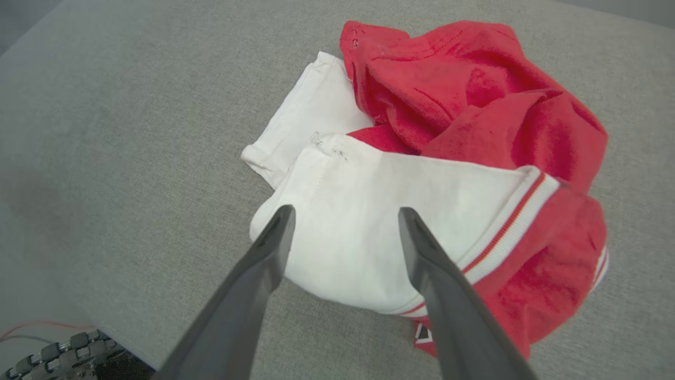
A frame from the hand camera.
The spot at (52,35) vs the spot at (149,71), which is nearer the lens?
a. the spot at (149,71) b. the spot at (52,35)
a. the spot at (149,71)

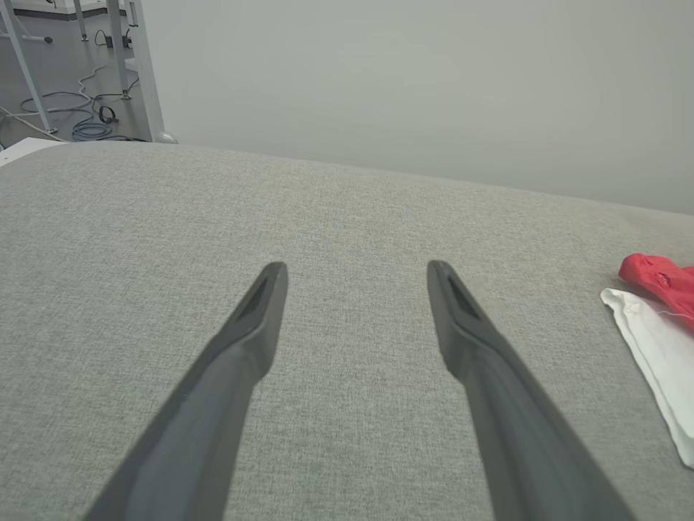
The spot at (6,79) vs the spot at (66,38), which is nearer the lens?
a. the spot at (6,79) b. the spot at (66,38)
a. the spot at (6,79)

